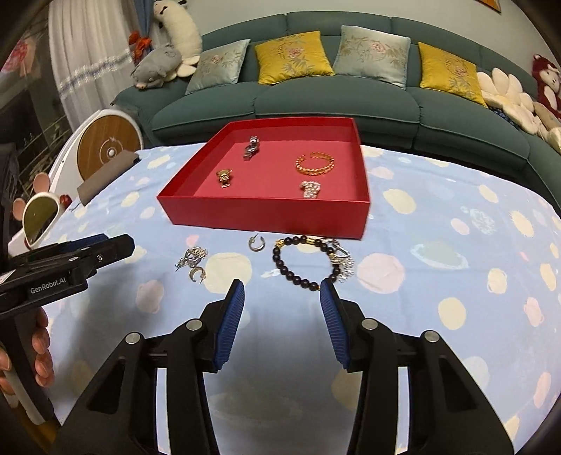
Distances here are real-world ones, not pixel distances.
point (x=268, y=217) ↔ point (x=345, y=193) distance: 11.2 cm
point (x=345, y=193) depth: 26.5 cm
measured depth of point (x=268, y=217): 21.7 cm
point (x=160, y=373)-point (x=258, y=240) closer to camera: point (x=160, y=373)
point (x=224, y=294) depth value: 18.9 cm
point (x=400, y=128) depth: 69.9 cm
